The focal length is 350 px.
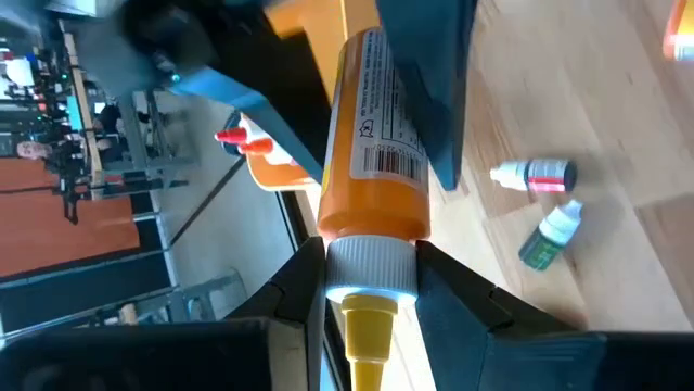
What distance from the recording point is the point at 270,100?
12.6 cm

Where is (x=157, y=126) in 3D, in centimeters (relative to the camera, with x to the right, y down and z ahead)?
(-181.7, -68.1, 331.2)

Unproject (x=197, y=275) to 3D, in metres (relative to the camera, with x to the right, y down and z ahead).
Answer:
(-1.644, 0.834, 3.801)

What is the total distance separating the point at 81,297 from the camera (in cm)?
355.4

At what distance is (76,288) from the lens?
139.81 inches

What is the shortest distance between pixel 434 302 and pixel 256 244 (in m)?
2.598

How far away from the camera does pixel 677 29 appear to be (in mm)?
148

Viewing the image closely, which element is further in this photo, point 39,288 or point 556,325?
point 39,288

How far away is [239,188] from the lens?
2.657 metres

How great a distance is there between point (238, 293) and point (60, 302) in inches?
78.64

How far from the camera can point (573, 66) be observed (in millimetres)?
198

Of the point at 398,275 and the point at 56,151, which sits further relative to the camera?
the point at 56,151

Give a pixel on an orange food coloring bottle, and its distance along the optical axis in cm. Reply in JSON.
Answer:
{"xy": [371, 125], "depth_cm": 10.5}

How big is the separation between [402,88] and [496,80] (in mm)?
150

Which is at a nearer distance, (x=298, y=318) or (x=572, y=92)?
(x=298, y=318)

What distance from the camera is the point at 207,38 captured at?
0.372ft

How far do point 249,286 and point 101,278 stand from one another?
209.5cm

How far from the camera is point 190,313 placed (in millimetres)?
2843
